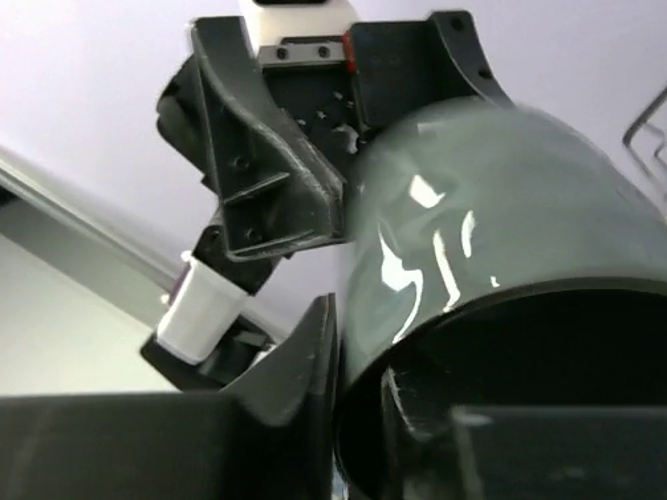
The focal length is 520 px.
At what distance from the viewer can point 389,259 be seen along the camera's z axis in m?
0.125

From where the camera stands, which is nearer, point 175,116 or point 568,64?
point 175,116

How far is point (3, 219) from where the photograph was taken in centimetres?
331.8

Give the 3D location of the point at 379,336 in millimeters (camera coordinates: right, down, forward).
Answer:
(10, 18, 107)

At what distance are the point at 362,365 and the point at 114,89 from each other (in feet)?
2.399

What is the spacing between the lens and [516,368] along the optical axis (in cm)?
15.3

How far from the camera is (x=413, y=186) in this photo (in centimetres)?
14.1

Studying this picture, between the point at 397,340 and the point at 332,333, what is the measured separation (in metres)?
0.020

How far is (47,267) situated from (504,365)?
11.696 feet

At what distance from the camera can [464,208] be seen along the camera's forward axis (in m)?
0.122

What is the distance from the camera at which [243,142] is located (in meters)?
0.207

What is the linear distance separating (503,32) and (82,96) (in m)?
0.570

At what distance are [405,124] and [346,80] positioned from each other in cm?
3.5

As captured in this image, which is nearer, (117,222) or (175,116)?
(175,116)

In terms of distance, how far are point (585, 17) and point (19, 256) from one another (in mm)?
3400

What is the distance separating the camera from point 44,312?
3006mm

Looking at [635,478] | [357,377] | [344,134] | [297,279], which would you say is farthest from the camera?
[297,279]

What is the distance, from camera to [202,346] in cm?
49.6

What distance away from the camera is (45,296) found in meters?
3.076

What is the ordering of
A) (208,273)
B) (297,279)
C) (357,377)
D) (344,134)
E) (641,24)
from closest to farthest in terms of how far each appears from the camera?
(357,377) → (344,134) → (208,273) → (641,24) → (297,279)

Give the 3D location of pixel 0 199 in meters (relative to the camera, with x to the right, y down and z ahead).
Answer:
(-2.156, -0.328, 3.439)

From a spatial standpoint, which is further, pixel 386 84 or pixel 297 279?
pixel 297 279

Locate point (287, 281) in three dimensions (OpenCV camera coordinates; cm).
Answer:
(-7.0, 4.8, 80.3)
